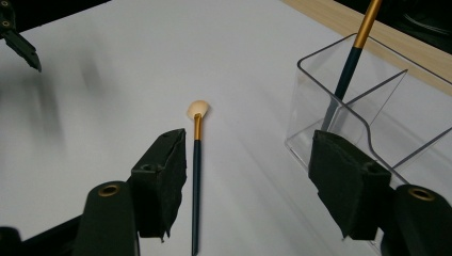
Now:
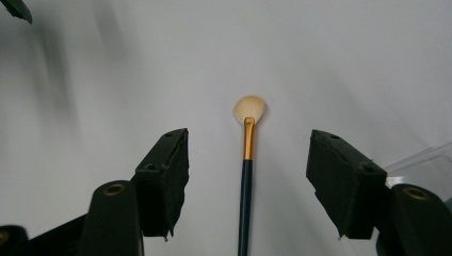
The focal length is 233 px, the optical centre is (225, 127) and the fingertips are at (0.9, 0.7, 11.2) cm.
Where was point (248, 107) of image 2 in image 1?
[197, 107]
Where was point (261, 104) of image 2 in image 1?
[206, 104]
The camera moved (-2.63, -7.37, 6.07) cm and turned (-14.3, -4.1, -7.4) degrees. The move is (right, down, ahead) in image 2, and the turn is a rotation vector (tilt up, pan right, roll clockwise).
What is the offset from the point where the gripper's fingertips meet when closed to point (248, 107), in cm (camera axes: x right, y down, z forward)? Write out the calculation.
Same point in image 1: (197, 107)
Lens distortion: small
Without the rotation = (197, 107) rotated by (14.3, 4.1, 7.4) degrees = (220, 44)
Parallax in y = 44 - 107 = -63 px
Pixels from centre = 44 - 127 = -83 px
Depth = (focal length × move down - pixels from centre × move ahead) / parallax = (233 × (-7.37) - (-83) × 6.07) / (-63) = (-1717.21 - (-503.81)) / (-63) = -1213.4 / (-63) = 19.3 cm
Right of the camera = (x - centre x) × depth / focal length = (248 - 225) × 19.3 / 233 = 1.9 cm
Down from the camera = (y - centre y) × depth / focal length = (107 - 127) × 19.3 / 233 = -1.7 cm
Offset = (right, down, depth) - fingertips = (1.9, -1.7, 19.3) - (0.9, 0.7, 11.2) = (1.0, -2.4, 8.1) cm
Would the fingertips close on that exact spot? no
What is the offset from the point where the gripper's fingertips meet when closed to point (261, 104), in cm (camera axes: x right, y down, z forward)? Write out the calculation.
Same point in image 1: (206, 104)
Lens distortion: small
Without the rotation = (206, 104) rotated by (14.3, 4.1, 7.4) degrees = (229, 41)
Parallax in y = 41 - 104 = -63 px
Pixels from centre = 41 - 127 = -86 px
Depth = (focal length × move down - pixels from centre × move ahead) / parallax = (233 × (-7.37) - (-86) × 6.07) / (-63) = (-1717.21 - (-522.02)) / (-63) = -1195.19 / (-63) = 19.0 cm
Right of the camera = (x - centre x) × depth / focal length = (261 - 225) × 19.0 / 233 = 2.9 cm
Down from the camera = (y - centre y) × depth / focal length = (104 - 127) × 19.0 / 233 = -1.9 cm
Offset = (right, down, depth) - fingertips = (2.9, -1.9, 19.0) - (0.9, 0.7, 11.2) = (2.0, -2.6, 7.8) cm
Would the fingertips close on that exact spot? no
